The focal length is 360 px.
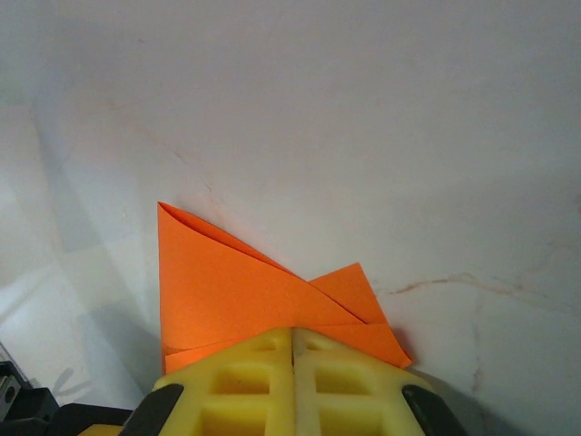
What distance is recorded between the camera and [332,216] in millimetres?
79

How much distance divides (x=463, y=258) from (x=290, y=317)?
0.04 meters

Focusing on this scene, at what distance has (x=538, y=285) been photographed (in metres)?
0.06

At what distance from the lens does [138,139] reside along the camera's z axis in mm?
127

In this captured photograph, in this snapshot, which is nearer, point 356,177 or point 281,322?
point 356,177

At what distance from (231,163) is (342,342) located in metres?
0.05

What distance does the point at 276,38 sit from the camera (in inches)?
3.08

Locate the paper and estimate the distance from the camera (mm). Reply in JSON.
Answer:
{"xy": [236, 291], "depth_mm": 102}

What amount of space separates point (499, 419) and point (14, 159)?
1.002 feet

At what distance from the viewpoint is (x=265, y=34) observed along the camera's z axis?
0.08 m

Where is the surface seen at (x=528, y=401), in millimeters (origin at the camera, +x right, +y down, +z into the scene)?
(41, 31, 60)

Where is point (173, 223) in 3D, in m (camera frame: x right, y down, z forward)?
(-0.036, 0.002, 0.111)

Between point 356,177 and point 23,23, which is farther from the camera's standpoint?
point 23,23

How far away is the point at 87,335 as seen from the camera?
223 mm

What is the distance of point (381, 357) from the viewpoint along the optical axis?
7.6 centimetres

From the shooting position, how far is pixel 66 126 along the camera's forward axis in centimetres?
17.0

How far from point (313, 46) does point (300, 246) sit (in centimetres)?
4.4

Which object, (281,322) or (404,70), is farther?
(281,322)
